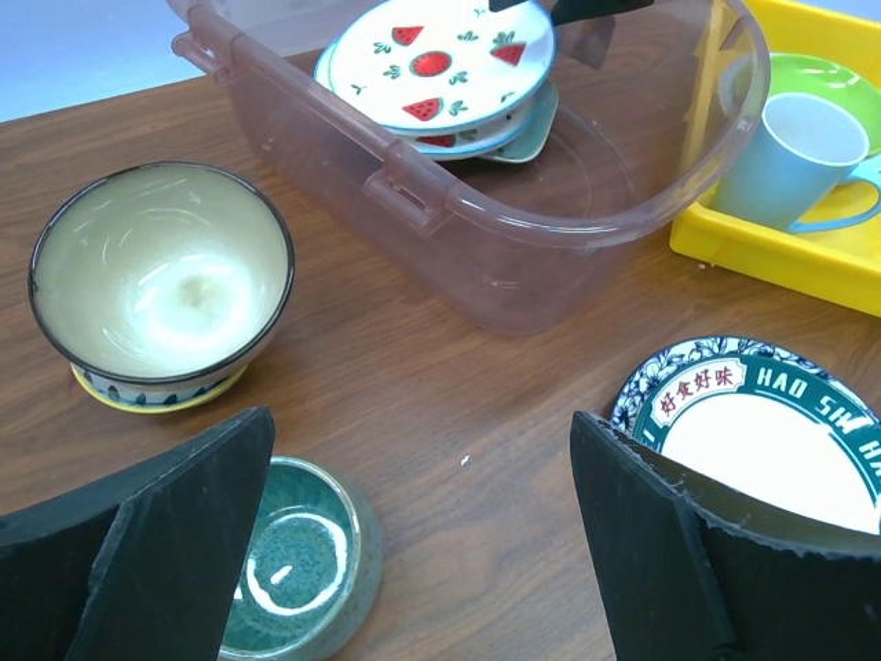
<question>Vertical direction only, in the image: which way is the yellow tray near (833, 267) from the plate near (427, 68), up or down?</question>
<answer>down</answer>
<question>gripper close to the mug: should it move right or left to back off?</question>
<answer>left</answer>
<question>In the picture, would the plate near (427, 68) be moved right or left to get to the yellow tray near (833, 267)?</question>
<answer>right</answer>
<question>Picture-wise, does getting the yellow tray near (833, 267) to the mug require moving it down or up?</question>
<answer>up</answer>
